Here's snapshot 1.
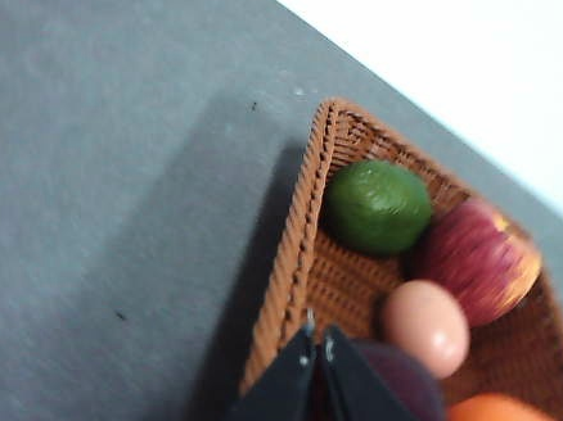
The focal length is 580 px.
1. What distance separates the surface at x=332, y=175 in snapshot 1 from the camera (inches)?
15.4
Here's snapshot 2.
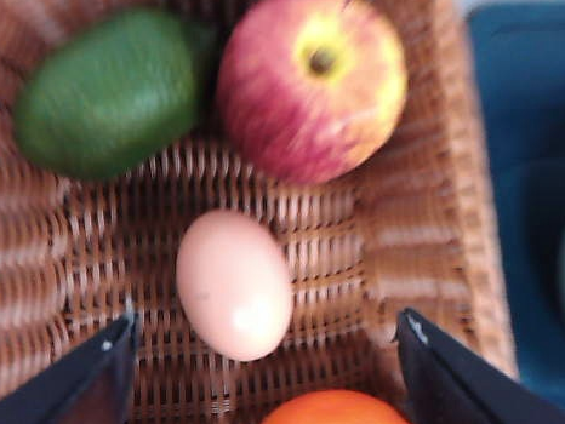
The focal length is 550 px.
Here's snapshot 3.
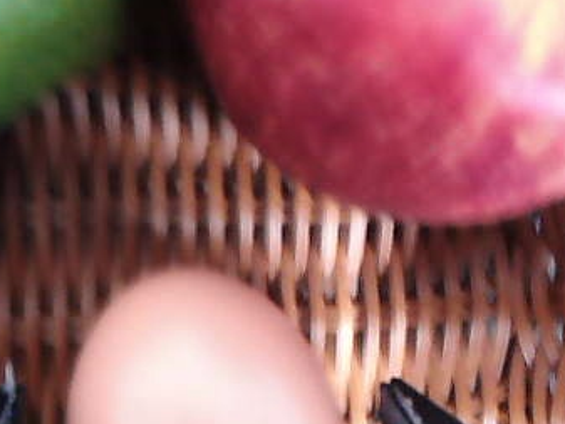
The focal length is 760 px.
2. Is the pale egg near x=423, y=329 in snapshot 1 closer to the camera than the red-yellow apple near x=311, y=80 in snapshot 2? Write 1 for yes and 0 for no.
0
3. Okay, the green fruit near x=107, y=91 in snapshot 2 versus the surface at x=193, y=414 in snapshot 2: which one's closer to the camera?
green fruit near x=107, y=91 in snapshot 2
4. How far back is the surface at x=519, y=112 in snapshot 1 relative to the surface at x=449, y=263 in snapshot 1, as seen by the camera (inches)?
14.4
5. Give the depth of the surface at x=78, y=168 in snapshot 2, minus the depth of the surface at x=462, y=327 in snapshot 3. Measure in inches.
1.9
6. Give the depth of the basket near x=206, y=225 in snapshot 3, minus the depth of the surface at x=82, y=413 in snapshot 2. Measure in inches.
1.9
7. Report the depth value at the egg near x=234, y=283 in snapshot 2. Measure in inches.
8.1
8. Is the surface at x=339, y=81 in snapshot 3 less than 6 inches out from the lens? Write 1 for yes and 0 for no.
1
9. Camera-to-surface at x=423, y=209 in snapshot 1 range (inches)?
14.1
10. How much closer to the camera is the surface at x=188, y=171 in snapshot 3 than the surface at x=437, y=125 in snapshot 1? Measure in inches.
23.1
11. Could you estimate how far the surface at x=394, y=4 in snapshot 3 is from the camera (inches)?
3.0
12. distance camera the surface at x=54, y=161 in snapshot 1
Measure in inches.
11.6
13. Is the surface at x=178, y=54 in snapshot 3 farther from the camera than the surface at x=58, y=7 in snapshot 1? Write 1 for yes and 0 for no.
0
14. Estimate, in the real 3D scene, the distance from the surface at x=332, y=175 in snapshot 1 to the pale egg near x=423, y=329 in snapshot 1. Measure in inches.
5.3
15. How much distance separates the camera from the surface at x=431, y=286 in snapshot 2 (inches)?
8.7
